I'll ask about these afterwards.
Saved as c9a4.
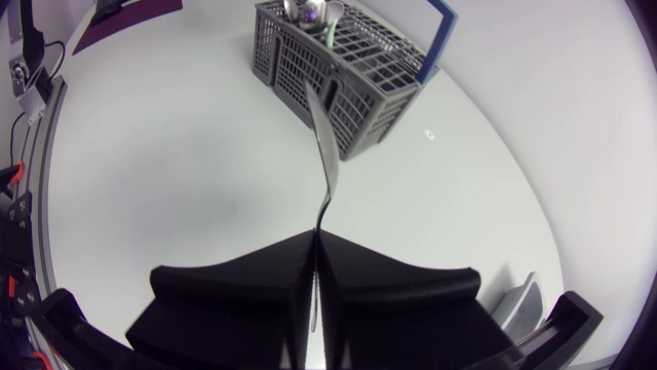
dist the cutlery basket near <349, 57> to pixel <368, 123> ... 7.2 centimetres
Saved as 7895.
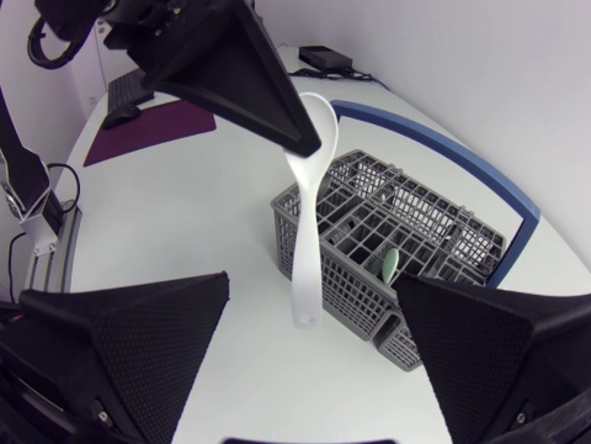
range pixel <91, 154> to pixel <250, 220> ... 49.2 centimetres
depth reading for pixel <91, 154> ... 55.2 centimetres
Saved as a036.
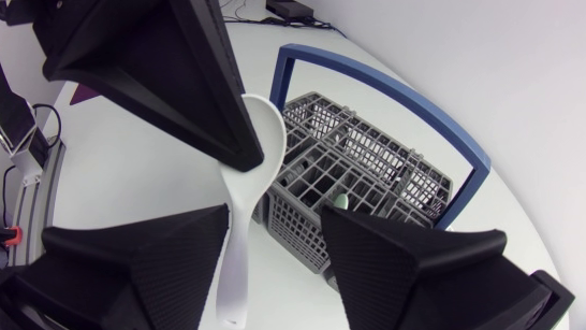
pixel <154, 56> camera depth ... 6.1 centimetres
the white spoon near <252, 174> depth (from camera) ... 9.7 centimetres
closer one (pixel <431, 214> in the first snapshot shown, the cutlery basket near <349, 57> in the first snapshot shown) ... the cutlery basket near <349, 57> in the first snapshot shown
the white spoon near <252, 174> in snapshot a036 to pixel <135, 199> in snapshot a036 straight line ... 30.7 centimetres
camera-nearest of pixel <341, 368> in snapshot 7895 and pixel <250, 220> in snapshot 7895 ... pixel <341, 368> in snapshot 7895
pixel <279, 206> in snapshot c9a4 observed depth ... 24.8 centimetres
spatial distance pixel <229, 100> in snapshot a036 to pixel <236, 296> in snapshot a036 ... 8.6 centimetres
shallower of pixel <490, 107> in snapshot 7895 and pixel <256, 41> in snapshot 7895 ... pixel <256, 41> in snapshot 7895
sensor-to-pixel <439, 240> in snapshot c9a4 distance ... 27.2 centimetres
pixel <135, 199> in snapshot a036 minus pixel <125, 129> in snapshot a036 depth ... -8.5 centimetres
